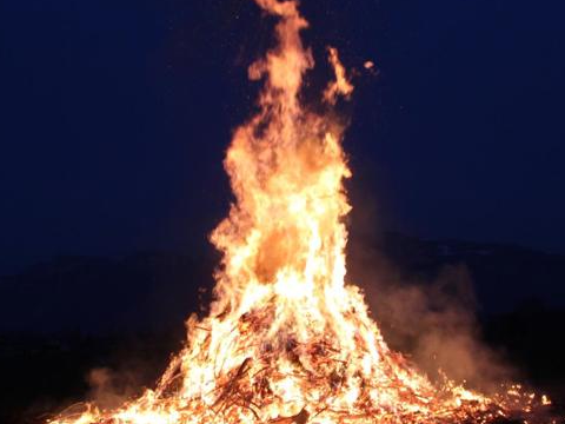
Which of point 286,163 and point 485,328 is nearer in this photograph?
point 286,163

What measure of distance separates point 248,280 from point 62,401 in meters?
8.80

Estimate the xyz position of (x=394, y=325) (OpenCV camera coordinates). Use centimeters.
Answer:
(410, 414, 3491)

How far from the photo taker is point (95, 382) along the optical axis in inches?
1104

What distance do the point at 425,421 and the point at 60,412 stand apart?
641 centimetres

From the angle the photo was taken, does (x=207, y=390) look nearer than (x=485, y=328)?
Yes

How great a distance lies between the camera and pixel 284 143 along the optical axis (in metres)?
16.3

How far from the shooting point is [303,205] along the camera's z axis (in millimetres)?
16373

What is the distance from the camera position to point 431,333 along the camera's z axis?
94.0ft

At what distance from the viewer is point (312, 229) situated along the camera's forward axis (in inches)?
644

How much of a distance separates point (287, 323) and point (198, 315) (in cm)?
215

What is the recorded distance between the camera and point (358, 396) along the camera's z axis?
1479 centimetres

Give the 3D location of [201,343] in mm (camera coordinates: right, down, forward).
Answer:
(-1392, 2270, 16664)

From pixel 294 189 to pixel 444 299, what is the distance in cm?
3469

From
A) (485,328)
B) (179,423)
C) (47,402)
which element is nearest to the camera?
(179,423)

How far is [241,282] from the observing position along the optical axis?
1700 cm

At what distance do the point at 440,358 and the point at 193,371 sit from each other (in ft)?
34.6

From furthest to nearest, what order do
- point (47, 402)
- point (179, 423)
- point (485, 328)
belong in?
point (485, 328)
point (47, 402)
point (179, 423)

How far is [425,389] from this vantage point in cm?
1592

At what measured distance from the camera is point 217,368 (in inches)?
630

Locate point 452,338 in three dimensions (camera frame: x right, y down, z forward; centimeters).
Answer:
(529, 393, 2969)

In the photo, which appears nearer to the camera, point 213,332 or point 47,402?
point 213,332

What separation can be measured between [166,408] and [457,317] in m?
26.1
